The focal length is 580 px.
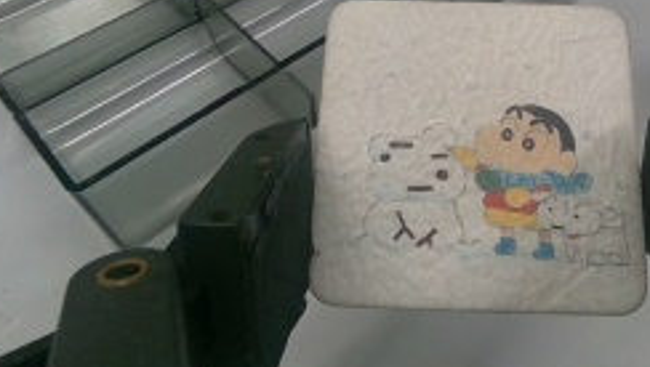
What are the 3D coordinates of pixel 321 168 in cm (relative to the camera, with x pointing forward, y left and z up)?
(9.3, 0.0, 0.2)

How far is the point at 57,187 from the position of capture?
183 mm

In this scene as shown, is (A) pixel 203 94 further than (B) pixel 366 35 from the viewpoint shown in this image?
Yes

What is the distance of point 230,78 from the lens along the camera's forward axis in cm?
19.7

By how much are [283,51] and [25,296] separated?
0.105m

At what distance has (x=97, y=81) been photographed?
0.192 m

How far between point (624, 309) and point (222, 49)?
0.506ft

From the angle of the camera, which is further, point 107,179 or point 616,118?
point 107,179

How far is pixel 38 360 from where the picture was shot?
0.225 feet

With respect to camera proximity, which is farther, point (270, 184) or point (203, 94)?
point (203, 94)

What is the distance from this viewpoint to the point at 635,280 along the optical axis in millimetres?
82

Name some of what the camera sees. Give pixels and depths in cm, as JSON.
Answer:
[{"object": "small square white tile", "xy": [480, 158], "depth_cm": 8.9}]

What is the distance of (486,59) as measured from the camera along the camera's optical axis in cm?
9.2

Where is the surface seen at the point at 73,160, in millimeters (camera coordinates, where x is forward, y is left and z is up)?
(185, 73, 7)

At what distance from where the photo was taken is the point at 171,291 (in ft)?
0.216

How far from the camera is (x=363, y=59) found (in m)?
0.096

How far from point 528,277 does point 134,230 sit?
0.338ft

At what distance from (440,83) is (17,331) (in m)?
0.128
